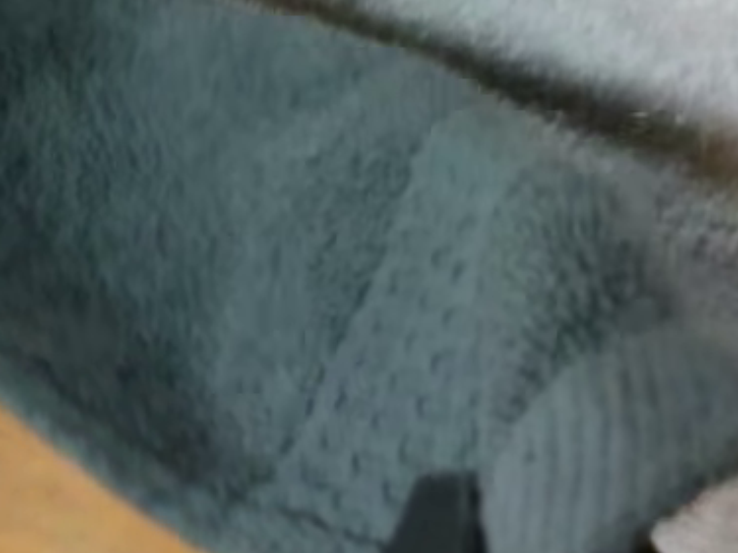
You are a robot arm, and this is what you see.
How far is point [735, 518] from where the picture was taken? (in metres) ~0.342 metres
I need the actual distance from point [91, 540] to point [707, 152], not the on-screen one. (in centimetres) ~25.1 centimetres
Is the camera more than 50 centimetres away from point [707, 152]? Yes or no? no
